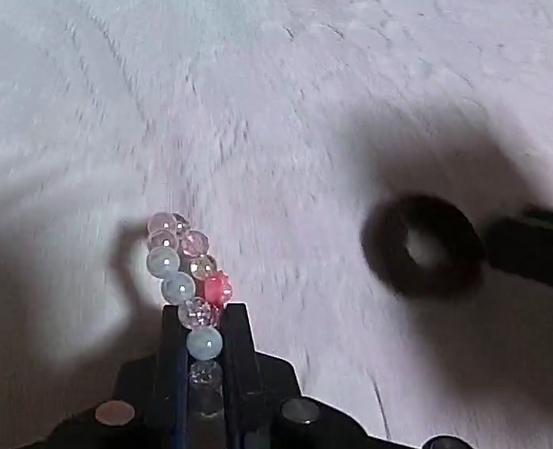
pixel column 388, row 342 z distance from camera	147 millimeters.
measured distance pixel column 325, row 376 to pixel column 192, row 166	82 millimeters.
closer: pixel column 274, row 27 or pixel column 325, row 376	Pixel column 325, row 376.
pixel column 57, row 106 camera distance	166 millimeters.
pixel column 253, row 176 distance from lens	167 millimeters.
pixel column 430, row 70 distance from viewpoint	226 millimeters.
pixel column 192, row 166 depth estimate	163 millimeters.
pixel column 57, row 106 ↔ pixel column 430, row 70 distance	175 millimeters.
